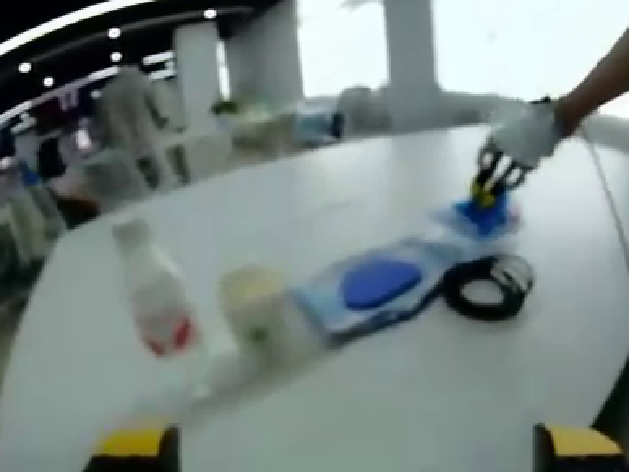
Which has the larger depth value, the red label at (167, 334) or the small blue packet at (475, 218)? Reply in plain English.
Seen from the camera, of the red label at (167, 334) and the small blue packet at (475, 218) the further one is the small blue packet.
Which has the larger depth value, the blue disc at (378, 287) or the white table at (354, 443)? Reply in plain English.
Seen from the camera, of the blue disc at (378, 287) and the white table at (354, 443) the further one is the blue disc.
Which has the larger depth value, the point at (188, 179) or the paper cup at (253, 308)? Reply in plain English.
Seen from the camera, of the point at (188, 179) and the paper cup at (253, 308) the further one is the point at (188, 179).
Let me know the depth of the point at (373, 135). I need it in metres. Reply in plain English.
The point at (373, 135) sits 2.429 metres from the camera.
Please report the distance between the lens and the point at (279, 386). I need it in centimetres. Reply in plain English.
The camera sees the point at (279, 386) at a depth of 29.2 centimetres.
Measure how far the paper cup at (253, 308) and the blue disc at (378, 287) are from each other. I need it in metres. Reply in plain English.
The actual distance between the paper cup at (253, 308) and the blue disc at (378, 287) is close to 0.167 metres.
